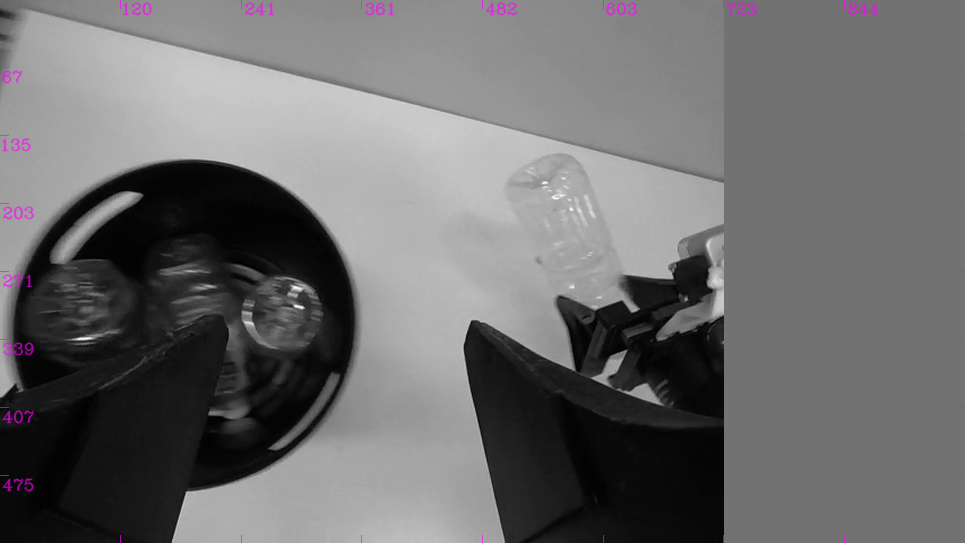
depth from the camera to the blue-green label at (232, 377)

Approx. 406 millimeters.

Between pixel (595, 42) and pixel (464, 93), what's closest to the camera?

Pixel (595, 42).

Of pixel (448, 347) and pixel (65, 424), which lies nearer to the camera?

Pixel (65, 424).

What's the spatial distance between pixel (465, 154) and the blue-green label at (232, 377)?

Approx. 424 millimeters.

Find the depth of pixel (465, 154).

Approx. 614 millimeters.

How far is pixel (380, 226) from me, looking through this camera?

Approx. 563 millimeters.

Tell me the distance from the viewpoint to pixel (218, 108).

Approx. 538 millimeters.

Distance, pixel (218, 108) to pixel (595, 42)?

Approx. 435 millimeters.

